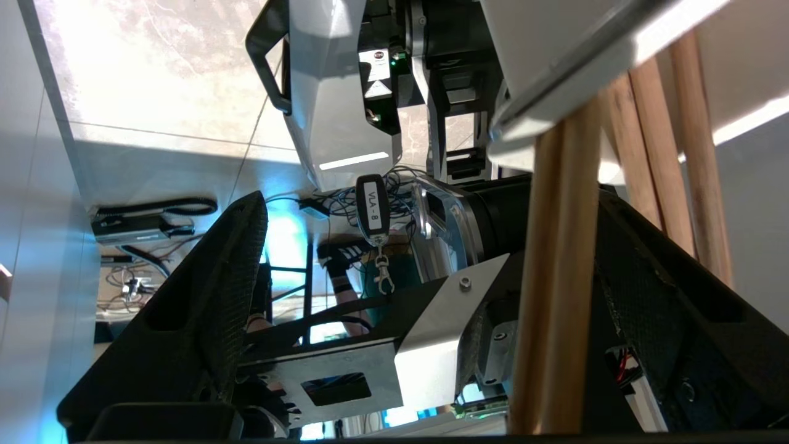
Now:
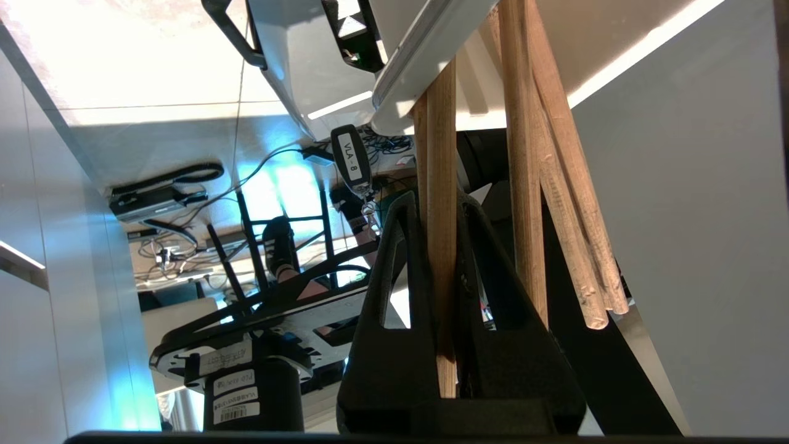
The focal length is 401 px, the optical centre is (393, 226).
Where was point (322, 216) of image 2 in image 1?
[305, 269]
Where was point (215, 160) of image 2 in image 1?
[211, 196]
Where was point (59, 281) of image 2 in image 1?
[22, 295]
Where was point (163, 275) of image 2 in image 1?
[125, 307]
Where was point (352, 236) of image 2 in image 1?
[332, 295]
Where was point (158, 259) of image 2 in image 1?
[125, 288]
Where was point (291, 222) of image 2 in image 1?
[272, 271]
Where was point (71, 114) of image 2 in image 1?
[81, 128]
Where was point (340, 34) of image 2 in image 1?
[367, 95]
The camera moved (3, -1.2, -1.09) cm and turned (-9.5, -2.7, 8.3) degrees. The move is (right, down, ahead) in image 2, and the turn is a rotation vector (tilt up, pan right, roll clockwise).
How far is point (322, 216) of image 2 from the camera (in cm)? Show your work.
Same point in image 1: (305, 269)
Lens distortion: small
Without the rotation = (305, 269) rotated by (9.5, 2.7, -8.3) degrees = (327, 213)
Shift in x = 327 − 322 = 5 px, too small to triangulate
Depth by eye ≈ 187.2 cm
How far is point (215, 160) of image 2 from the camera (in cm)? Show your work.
Same point in image 1: (211, 196)
Lens distortion: small
Without the rotation = (211, 196) rotated by (9.5, 2.7, -8.3) degrees = (223, 155)
Shift in x = 223 − 215 = 8 px, too small to triangulate
Depth by eye ≈ 126.7 cm
